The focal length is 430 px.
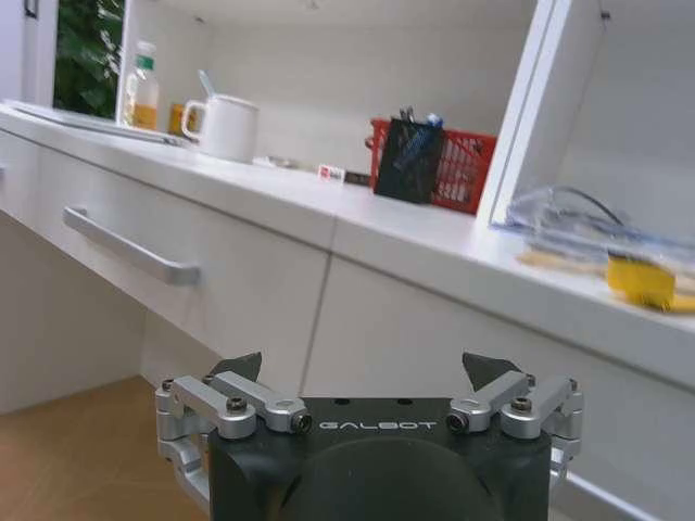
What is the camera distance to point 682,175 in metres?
0.61

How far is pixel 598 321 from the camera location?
214mm

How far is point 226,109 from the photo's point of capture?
2.442 feet

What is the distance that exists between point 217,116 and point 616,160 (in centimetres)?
66.0

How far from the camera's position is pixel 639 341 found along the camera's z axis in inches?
8.08

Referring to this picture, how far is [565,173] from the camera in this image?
70.5 centimetres

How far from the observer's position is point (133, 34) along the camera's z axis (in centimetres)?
104.8

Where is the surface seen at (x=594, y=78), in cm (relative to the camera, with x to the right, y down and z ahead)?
(40.2, -29.5, 67.0)

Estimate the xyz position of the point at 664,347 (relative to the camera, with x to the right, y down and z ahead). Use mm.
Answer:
(153, 40, 200)

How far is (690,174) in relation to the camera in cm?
61.3

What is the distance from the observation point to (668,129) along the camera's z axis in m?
0.62

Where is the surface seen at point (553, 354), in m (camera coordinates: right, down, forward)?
(0.114, 0.049, 0.229)

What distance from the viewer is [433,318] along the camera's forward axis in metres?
0.26
